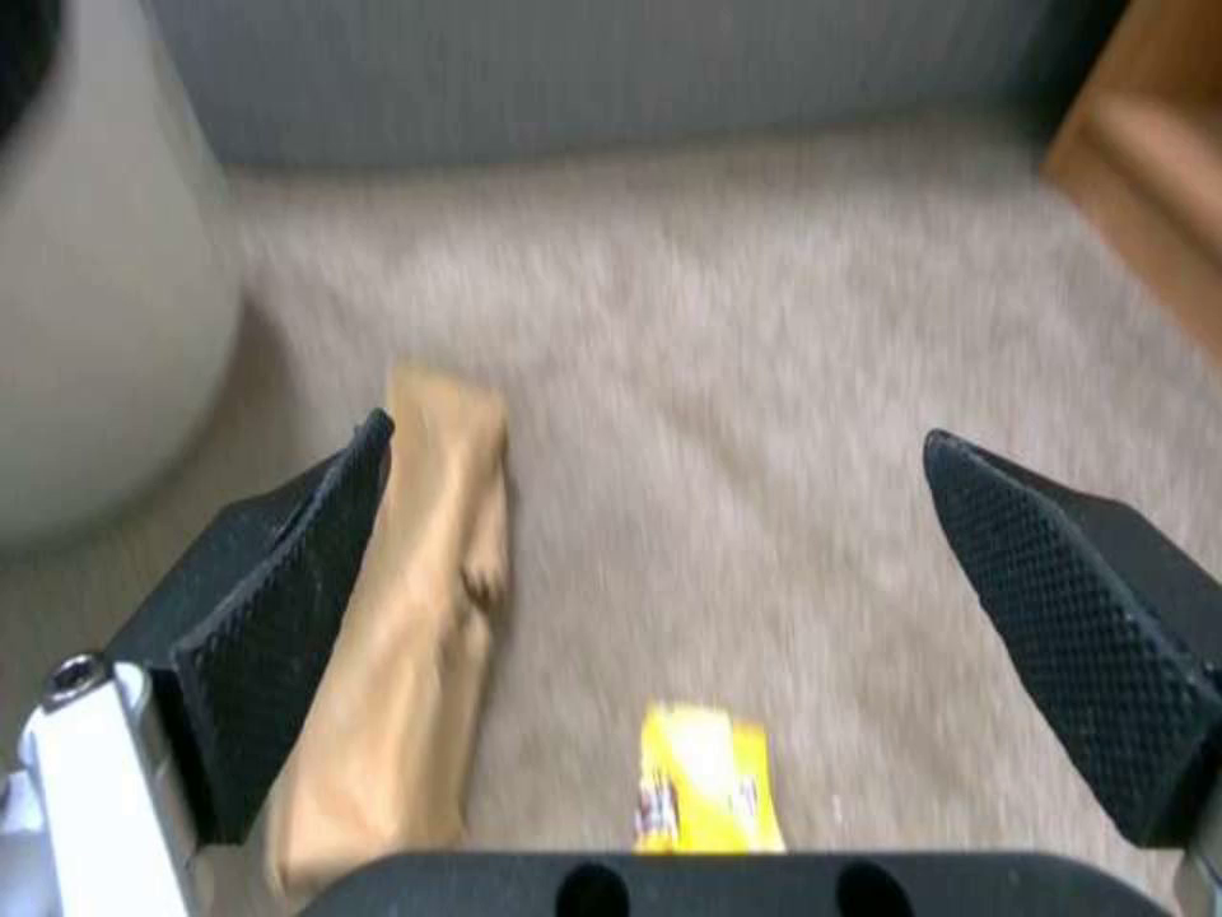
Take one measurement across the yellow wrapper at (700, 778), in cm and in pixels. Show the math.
Physical size ≈ 5.6 cm
Edges: (639, 778), (770, 778)
Size in the image = 770 - 639 = 131 px
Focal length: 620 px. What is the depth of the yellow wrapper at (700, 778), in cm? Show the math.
Distance = focal length · physical size / size in the image = 620 · 5.6 / 131 = 26.5 cm
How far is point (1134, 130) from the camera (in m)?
0.538
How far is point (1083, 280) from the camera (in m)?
0.507
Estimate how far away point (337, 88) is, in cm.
42.3
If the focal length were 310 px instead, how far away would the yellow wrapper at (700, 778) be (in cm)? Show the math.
Distance = focal length · physical size / size in the image = 310 · 5.6 / 131 = 13.3 cm
